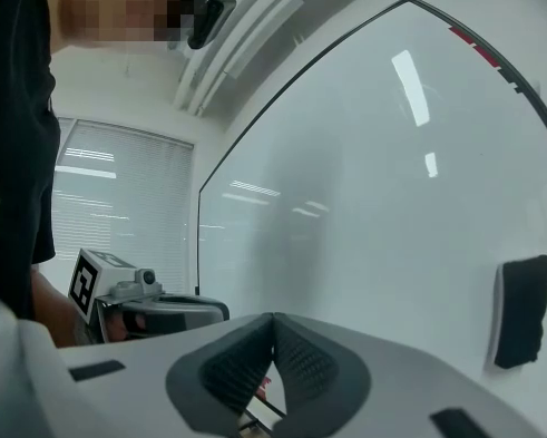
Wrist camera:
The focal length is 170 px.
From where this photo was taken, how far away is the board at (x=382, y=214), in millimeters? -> 216 mm
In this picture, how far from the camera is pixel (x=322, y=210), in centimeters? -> 30 cm
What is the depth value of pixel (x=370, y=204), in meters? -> 0.23 m
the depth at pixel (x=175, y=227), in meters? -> 1.24 m
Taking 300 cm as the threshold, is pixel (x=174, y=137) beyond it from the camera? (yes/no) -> no
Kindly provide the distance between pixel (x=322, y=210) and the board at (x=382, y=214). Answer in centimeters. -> 11 cm
